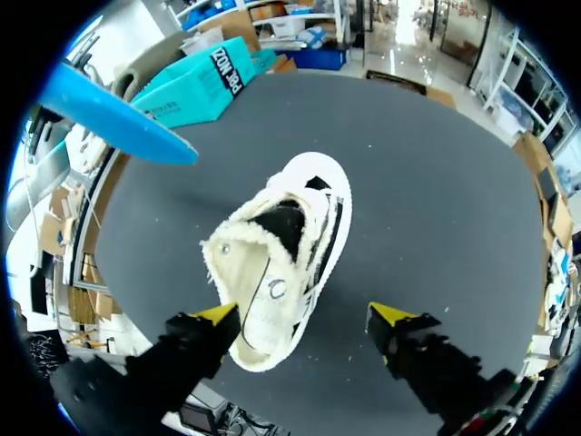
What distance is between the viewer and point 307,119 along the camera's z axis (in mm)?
301

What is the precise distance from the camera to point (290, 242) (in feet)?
0.462

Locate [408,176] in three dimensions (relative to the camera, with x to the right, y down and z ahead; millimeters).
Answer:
(157, -82, 241)

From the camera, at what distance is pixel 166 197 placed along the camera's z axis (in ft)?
0.997

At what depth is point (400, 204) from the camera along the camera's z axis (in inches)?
9.09

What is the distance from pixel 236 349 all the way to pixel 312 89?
47.7cm

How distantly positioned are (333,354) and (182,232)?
11.33 inches

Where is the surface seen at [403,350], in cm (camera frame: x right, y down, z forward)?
(4.3, 5.0, 6.1)

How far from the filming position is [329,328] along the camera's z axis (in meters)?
0.202

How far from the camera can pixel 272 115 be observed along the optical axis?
31.8 centimetres

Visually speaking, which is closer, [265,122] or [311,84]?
[265,122]

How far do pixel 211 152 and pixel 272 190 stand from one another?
23.6cm

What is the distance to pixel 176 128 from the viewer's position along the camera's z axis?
0.382m

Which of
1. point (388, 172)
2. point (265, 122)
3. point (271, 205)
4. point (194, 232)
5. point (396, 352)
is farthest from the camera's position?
point (265, 122)

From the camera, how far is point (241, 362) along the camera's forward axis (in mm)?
160

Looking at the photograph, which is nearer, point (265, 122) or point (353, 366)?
point (353, 366)

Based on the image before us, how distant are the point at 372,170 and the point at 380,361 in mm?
257

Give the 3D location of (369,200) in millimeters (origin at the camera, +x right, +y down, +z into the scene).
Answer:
(89, -43, 239)

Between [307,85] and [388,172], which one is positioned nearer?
[388,172]

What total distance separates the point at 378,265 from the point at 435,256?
0.275 feet

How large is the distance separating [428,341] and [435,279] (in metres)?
0.185

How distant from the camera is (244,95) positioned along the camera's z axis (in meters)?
0.365

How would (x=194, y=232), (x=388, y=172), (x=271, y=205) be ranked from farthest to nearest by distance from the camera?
(x=194, y=232), (x=388, y=172), (x=271, y=205)
